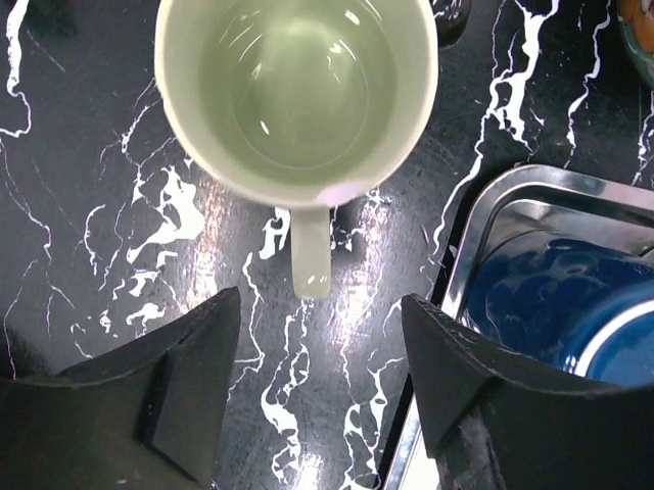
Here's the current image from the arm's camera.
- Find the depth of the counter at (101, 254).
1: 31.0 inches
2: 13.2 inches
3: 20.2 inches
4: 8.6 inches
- 4
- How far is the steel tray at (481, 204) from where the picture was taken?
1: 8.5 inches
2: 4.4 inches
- 1
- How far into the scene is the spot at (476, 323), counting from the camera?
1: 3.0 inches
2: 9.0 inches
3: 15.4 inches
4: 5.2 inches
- 2
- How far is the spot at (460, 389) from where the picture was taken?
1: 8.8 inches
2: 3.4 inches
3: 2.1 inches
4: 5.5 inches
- 2
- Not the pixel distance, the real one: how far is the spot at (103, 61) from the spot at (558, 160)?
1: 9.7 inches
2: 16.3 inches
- 1
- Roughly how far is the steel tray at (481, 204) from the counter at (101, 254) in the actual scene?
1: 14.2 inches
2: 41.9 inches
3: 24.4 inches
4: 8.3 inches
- 4
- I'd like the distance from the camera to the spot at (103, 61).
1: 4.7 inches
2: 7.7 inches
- 2
